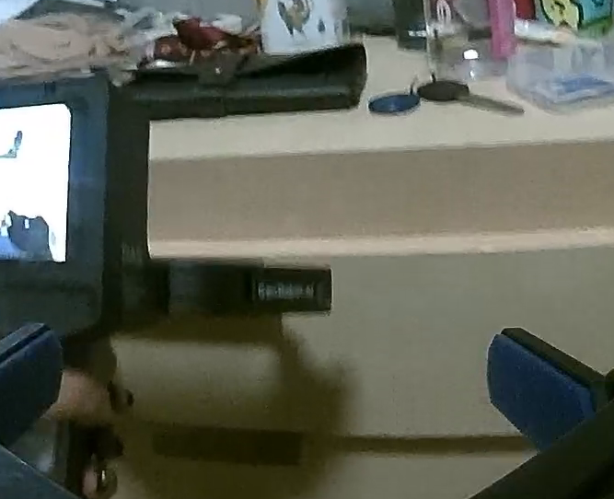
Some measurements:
### Which is further off, the point at column 110, row 134 or the point at column 289, row 218?
[1] the point at column 289, row 218 [2] the point at column 110, row 134
[1]

### Tell me: the point at column 528, row 256 or the point at column 14, row 187, which is nearer the camera?
[1] the point at column 528, row 256 [2] the point at column 14, row 187
[2]

### distance camera the point at column 449, row 245
[1] 188 mm [2] 104 mm [3] 337 mm
[3]

### Quick one: depth of the point at column 337, row 199?
[1] 682 mm [2] 339 mm
[2]

### What's the depth to the point at column 461, row 341?
[1] 1387 mm [2] 885 mm [3] 565 mm [4] 361 mm
[4]

